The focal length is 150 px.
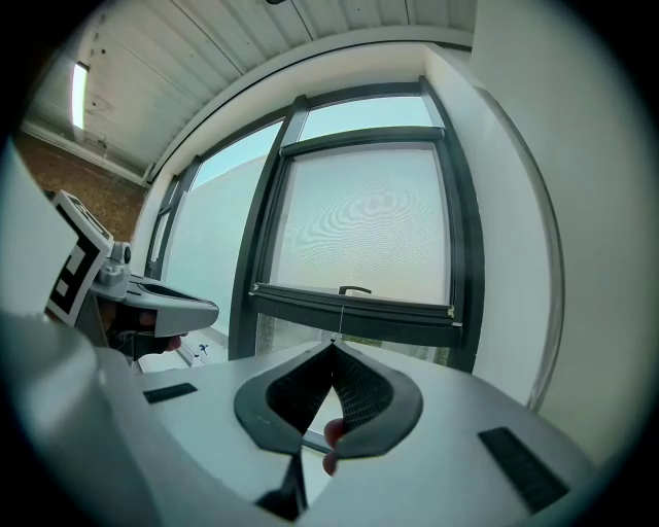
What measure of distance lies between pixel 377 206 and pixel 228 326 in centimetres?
102.0

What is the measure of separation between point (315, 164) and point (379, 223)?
1.692ft

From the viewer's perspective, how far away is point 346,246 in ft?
2.08

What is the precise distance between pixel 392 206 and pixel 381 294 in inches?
14.45

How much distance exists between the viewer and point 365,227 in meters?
0.63

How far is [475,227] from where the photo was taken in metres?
0.39

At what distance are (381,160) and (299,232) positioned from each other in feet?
1.77

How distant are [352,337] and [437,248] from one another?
0.46m

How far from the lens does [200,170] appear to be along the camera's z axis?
1.39 m

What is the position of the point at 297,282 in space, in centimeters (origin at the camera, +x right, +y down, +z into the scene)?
(-15.9, 8.3, 67.5)

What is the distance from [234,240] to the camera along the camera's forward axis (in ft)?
2.79

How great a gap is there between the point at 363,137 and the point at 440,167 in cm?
36.9

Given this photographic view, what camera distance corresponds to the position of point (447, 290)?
46.4cm

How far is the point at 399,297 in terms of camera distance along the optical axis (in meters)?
0.54

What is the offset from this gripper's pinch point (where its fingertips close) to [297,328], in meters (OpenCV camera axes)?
(-0.155, 0.241, 0.557)

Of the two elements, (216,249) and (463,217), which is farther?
(216,249)

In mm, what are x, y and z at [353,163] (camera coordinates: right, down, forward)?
(105, -512, 705)

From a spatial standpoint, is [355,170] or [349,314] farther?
[355,170]

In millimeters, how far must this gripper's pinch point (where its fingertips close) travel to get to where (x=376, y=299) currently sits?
436

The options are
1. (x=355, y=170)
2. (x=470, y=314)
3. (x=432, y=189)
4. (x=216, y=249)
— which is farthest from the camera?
(x=216, y=249)

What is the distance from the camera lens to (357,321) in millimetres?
503

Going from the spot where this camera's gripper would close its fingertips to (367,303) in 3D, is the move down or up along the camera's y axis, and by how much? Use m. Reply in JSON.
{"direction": "down", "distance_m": 0.078}

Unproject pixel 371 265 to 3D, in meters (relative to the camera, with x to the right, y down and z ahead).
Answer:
(0.148, 0.004, 0.591)

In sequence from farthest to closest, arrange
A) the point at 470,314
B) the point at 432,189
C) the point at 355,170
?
the point at 355,170, the point at 432,189, the point at 470,314

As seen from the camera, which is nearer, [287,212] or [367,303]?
[367,303]

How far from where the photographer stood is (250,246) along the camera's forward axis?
660mm

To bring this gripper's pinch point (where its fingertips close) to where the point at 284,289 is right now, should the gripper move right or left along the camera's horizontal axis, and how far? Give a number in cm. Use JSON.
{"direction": "left", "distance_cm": 18.9}
